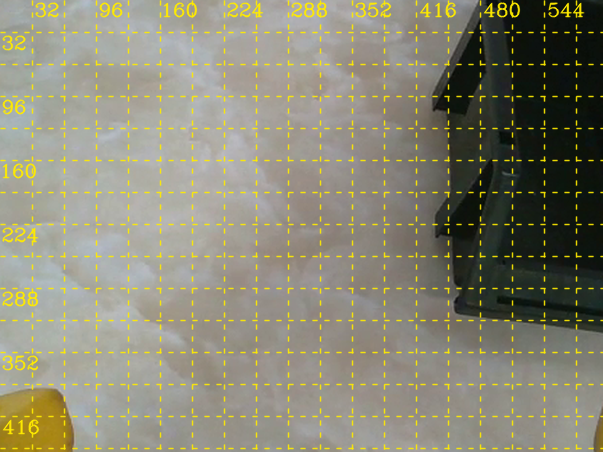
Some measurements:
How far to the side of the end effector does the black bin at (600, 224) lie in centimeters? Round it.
15 right
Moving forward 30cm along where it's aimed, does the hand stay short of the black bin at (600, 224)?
No.
